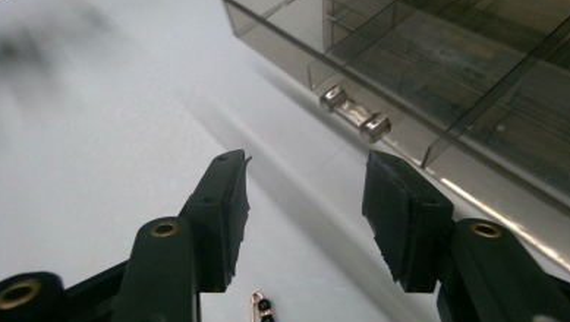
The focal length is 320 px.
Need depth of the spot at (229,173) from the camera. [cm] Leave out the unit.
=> 8.9
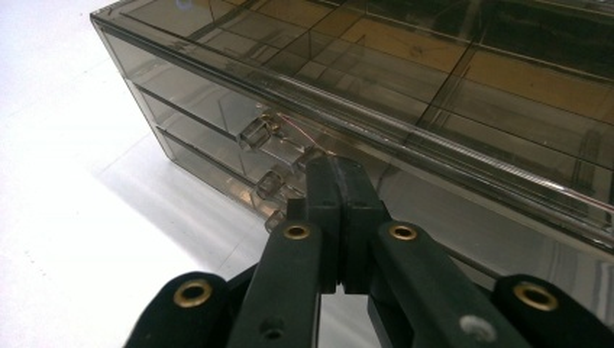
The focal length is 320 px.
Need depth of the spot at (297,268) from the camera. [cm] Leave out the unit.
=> 6.2
